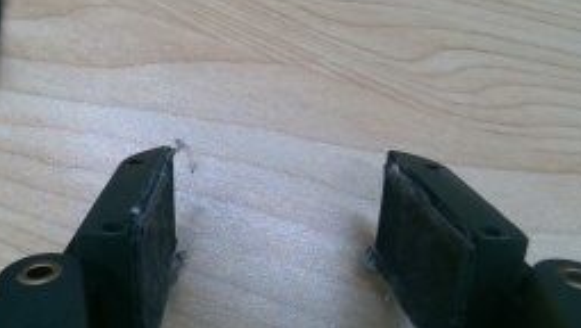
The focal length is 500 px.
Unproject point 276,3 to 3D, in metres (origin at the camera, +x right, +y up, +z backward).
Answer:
(-0.004, 0.048, -0.148)

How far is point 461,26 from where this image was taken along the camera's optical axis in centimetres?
14.9

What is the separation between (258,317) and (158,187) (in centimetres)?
3.6

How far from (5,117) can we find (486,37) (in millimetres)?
133

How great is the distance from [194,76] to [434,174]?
7.1 cm

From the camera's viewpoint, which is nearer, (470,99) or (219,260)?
(219,260)

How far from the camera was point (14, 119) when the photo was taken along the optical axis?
0.118 meters

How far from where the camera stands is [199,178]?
0.376ft

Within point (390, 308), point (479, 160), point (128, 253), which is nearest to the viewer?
point (128, 253)

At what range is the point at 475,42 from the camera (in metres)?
0.146

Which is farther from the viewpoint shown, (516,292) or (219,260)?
(219,260)

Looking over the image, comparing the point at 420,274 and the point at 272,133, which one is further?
the point at 272,133

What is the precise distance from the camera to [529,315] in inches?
2.57

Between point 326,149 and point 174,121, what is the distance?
0.126ft

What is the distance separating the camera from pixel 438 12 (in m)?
0.151

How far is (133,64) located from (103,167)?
0.033 meters

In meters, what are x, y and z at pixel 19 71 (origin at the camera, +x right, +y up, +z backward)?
(-0.073, 0.025, -0.126)

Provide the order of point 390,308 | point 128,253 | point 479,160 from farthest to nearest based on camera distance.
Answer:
point 479,160, point 390,308, point 128,253

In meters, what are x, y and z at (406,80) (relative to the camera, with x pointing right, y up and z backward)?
(0.031, 0.022, -0.137)

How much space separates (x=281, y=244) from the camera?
0.108 meters

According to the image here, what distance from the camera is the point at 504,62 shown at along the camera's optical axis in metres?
0.143

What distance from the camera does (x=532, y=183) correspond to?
12.3cm

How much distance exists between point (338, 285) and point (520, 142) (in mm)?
61
